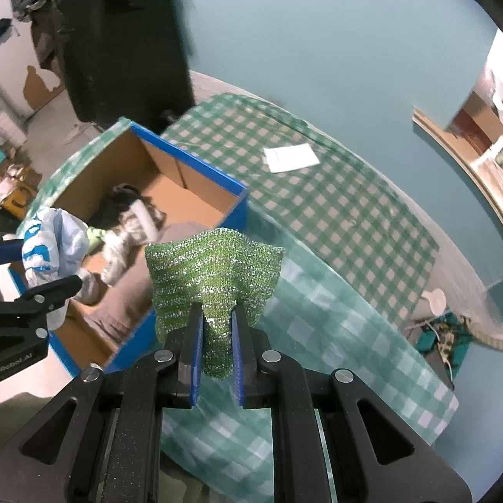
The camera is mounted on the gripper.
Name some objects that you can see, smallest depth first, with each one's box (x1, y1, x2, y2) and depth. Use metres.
beige cloth: [85, 222, 207, 345], 0.265 m
blue cardboard box: [48, 123, 247, 375], 0.394 m
white paper sheet: [264, 144, 320, 173], 0.805 m

